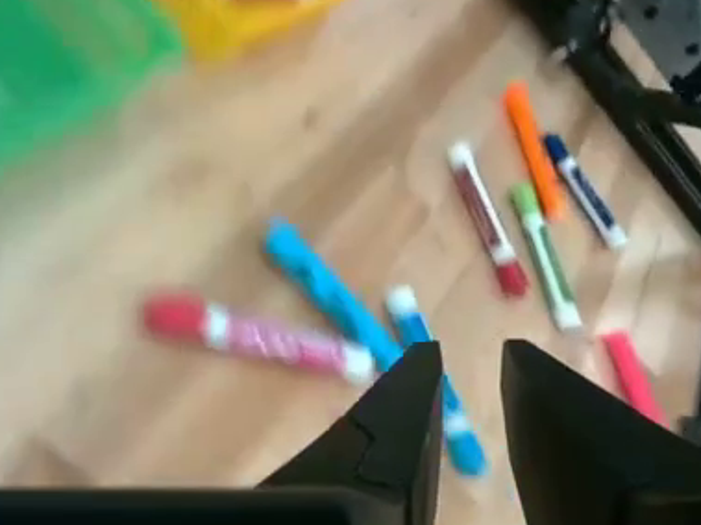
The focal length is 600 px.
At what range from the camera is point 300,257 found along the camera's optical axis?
0.334 m

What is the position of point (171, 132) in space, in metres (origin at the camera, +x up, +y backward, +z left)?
(0.070, -0.336, 0.095)

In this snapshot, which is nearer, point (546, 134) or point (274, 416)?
point (274, 416)

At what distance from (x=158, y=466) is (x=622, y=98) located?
55.4 centimetres

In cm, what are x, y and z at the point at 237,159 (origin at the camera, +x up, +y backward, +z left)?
(5.9, -35.3, 6.3)

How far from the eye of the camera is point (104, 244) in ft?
0.977

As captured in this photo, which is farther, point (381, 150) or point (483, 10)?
point (483, 10)

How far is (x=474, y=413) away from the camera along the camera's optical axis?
1.253 ft

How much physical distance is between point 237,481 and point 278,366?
0.060m

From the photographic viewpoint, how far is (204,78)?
14.12 inches

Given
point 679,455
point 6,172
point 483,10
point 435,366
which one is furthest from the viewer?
point 483,10

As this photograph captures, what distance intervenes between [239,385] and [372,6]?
31.0 centimetres

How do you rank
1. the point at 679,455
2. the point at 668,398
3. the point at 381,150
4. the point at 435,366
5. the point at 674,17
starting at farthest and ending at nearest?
the point at 674,17 > the point at 668,398 > the point at 381,150 > the point at 435,366 > the point at 679,455

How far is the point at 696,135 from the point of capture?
0.690m

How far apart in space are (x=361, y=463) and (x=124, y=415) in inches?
9.51

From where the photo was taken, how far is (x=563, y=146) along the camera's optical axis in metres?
0.517

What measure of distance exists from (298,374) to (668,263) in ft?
1.451

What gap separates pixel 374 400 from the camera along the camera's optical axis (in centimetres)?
7.9

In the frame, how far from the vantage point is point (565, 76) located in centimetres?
58.8

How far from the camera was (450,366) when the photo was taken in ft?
1.262

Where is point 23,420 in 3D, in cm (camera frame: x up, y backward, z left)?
(-6.4, -25.8, 13.1)

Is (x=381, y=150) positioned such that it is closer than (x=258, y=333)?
No

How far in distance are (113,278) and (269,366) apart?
87 mm
